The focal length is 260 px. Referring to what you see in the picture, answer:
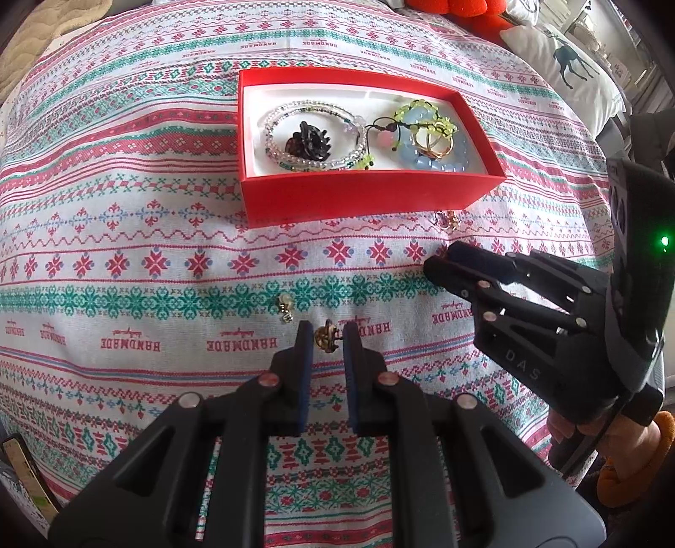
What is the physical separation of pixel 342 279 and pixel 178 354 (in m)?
0.11

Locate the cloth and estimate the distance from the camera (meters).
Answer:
[126,261], 0.120 meters

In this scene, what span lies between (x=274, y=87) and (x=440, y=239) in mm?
162

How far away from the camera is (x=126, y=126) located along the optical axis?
0.14m

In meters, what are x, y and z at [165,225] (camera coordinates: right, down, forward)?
(-0.105, -0.030, 0.133)

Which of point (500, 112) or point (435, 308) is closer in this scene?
point (435, 308)

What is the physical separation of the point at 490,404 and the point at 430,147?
18.7cm

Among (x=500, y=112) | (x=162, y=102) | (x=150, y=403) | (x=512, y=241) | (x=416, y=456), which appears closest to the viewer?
(x=416, y=456)

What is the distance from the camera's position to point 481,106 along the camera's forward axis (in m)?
0.27

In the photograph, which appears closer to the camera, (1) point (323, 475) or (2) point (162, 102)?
(1) point (323, 475)

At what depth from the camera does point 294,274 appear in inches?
5.94

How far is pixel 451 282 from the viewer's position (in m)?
0.15

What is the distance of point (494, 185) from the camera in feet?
0.53

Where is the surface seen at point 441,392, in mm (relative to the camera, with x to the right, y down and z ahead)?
(69, 79, 150)

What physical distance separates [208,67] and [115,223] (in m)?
0.17

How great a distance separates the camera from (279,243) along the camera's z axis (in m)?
0.16

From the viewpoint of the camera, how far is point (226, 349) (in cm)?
13.3

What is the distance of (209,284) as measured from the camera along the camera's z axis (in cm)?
13.9

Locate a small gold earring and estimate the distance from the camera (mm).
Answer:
(326, 337), 146 mm
